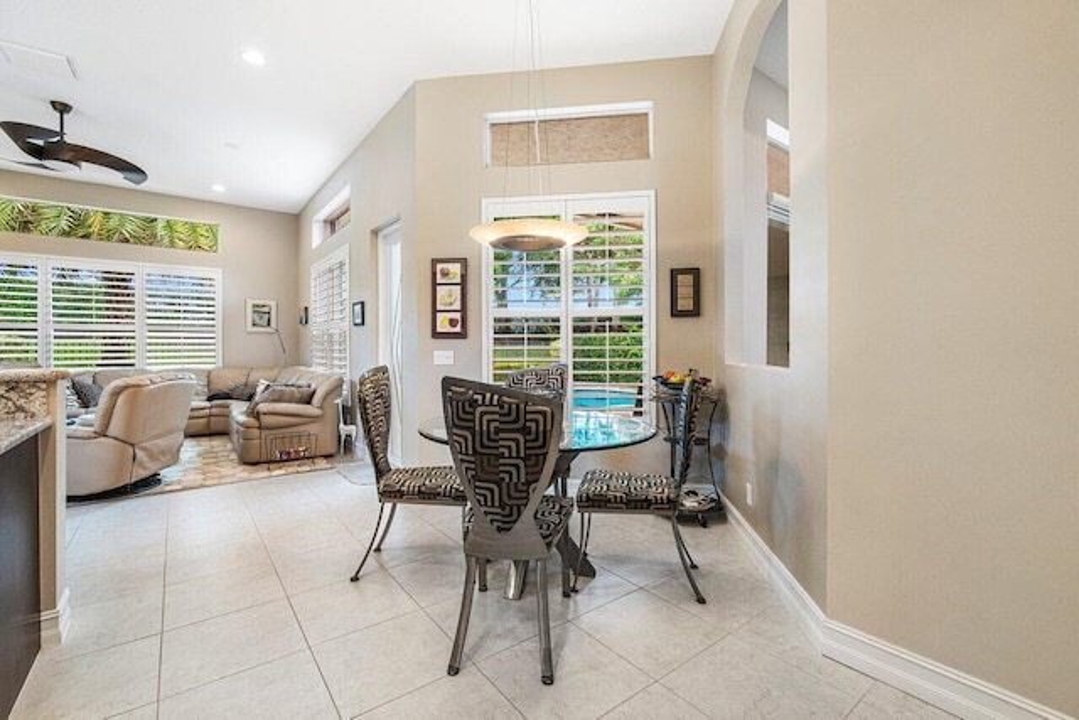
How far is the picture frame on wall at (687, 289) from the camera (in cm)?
330.1
